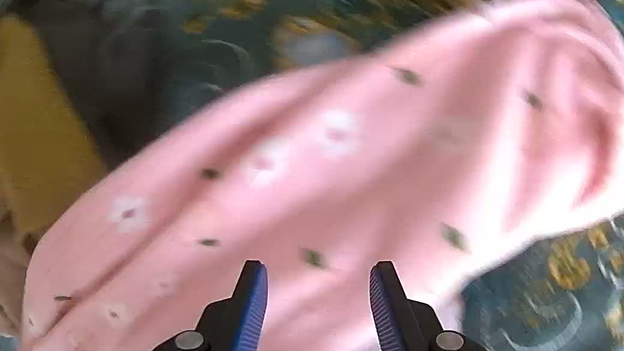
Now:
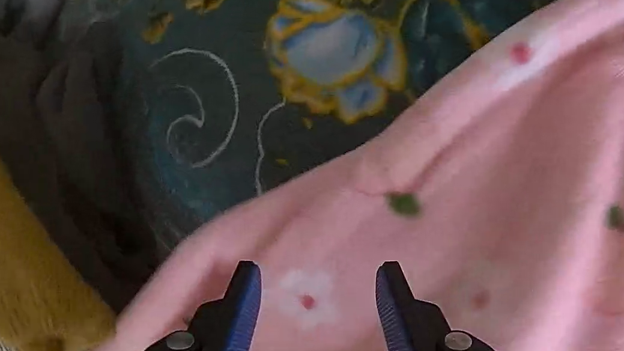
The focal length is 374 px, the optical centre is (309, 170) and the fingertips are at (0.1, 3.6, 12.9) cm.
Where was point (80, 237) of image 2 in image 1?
[109, 142]
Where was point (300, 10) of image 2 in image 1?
[298, 25]
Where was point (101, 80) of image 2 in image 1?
[146, 51]
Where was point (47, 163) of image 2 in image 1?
[96, 96]
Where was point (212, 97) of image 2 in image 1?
[232, 73]
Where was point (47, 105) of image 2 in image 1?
[106, 54]
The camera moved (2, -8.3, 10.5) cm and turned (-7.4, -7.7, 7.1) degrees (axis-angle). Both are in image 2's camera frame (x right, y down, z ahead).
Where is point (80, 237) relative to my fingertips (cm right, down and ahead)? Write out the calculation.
Match in image 1: (109, 142)
Lens distortion: too large to triangulate
Depth by eye ≈ 22.6 cm
Right of the camera ≈ -16.3 cm
Down from the camera ≈ 4.7 cm
Offset = (right, down, depth) - fingertips = (-16.3, 4.7, 22.6) - (0.1, 3.6, 12.9) = (-16.4, 1.1, 9.7) cm
Is that point where the fingertips would close? no
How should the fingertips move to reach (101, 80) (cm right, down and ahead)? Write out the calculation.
Match in image 1: (146, 51)
Lens distortion: noticeable, but triangulation still works here
With the camera's turn undone = (146, 51) rotated by (7.4, 7.7, -7.1) degrees = (181, 21)
Parallax in x = 181 - 101 = 80 px
Pixels from centre = 181 - 309 = -128 px
Depth = (focal length × move right - pixels from centre × move ahead) / parallax = (374 × 2 - (-128) × 10.5) / 80 = (748 - (-1344)) / 80 = 2092 / 80 = 26.1 cm
Right of the camera ≈ -16.7 cm
Down from the camera ≈ -7.3 cm
Offset = (right, down, depth) - fingertips = (-16.7, -7.3, 26.1) - (0.1, 3.6, 12.9) = (-16.8, -10.9, 13.2) cm
Is that point where the fingertips would close? no
